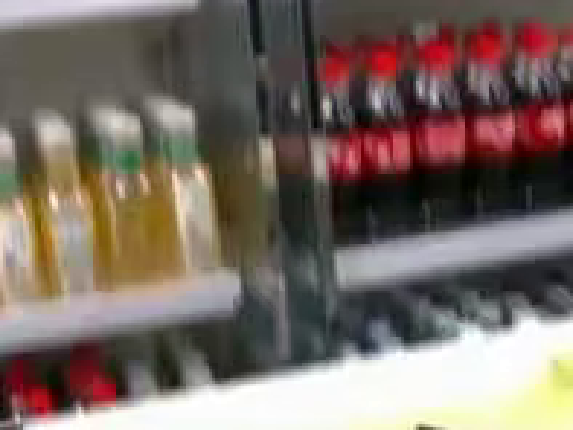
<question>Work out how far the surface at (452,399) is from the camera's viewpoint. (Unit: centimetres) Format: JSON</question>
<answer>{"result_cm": 57.6}</answer>
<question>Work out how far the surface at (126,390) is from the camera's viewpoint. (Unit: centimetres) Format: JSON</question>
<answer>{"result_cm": 121.5}</answer>
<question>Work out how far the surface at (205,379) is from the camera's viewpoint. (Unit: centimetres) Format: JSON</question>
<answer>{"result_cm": 122.6}</answer>
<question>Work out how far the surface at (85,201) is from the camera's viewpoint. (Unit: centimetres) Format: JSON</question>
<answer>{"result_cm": 107.9}</answer>
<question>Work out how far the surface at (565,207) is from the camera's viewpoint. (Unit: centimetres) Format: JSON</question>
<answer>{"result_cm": 129.8}</answer>
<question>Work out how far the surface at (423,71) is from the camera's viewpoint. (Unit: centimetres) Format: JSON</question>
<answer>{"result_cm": 121.8}</answer>
